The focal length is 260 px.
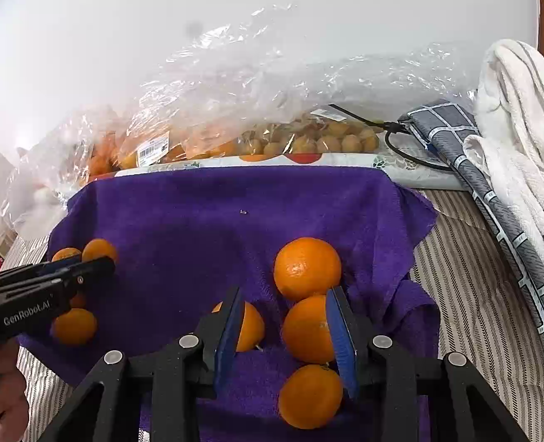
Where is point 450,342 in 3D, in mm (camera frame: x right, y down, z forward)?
(118, 81, 126)

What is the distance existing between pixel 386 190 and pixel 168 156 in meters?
0.242

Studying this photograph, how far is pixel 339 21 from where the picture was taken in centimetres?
21.4

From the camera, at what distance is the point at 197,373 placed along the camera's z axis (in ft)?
0.216

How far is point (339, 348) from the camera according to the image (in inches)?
3.33

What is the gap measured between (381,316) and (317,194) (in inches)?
4.36

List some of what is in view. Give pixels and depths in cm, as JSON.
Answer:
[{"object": "round orange", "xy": [307, 329], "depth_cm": 12.3}]

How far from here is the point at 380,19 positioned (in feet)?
0.683

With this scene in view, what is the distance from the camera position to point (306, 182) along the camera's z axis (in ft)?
0.682

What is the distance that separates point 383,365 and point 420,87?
0.265m

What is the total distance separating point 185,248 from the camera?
209mm

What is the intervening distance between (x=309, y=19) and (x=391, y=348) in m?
0.300

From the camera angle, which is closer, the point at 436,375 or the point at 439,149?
the point at 436,375

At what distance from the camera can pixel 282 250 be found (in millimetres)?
153

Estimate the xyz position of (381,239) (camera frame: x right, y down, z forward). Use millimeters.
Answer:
(72, 12, 158)

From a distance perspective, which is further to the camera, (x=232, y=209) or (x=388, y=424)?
(x=232, y=209)

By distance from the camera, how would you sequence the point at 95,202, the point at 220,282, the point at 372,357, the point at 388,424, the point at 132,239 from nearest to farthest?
the point at 388,424 < the point at 372,357 < the point at 220,282 < the point at 132,239 < the point at 95,202

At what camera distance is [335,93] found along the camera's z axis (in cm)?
22.3
